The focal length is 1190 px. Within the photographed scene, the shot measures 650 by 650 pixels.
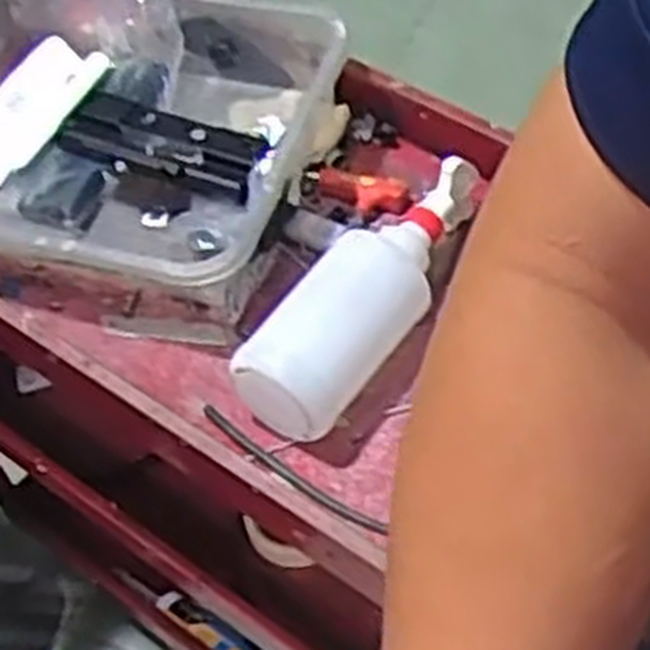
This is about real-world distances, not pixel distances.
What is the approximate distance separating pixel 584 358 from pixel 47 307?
67.0 centimetres

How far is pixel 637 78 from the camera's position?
0.27 m

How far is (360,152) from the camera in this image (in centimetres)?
98.0

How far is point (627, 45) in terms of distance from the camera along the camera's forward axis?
27.5cm

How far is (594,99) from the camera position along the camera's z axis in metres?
0.28

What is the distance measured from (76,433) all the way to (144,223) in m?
0.28

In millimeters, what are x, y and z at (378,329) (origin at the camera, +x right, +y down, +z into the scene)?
(36, 3, 798)

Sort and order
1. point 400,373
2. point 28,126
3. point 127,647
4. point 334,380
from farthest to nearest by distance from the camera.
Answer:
point 127,647, point 28,126, point 400,373, point 334,380

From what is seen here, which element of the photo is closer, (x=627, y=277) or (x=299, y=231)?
(x=627, y=277)

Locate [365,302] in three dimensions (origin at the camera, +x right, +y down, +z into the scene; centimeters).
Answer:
(2.7, -1.5, 79.0)

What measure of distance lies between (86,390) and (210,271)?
0.384 ft

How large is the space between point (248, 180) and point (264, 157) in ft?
0.08

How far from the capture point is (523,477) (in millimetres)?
315

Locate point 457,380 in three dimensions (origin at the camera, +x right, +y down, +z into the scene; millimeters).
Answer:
(37, 15, 327)

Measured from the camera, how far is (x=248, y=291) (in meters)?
0.92

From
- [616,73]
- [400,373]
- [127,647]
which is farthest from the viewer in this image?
[127,647]

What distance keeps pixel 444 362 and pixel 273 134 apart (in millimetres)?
644

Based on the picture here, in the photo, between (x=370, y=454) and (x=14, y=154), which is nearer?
(x=370, y=454)

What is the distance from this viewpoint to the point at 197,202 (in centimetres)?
92.9

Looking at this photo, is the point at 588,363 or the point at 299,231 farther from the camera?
the point at 299,231

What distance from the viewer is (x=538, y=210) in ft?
0.99

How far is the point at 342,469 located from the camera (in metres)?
0.80

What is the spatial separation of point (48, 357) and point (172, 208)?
168 mm
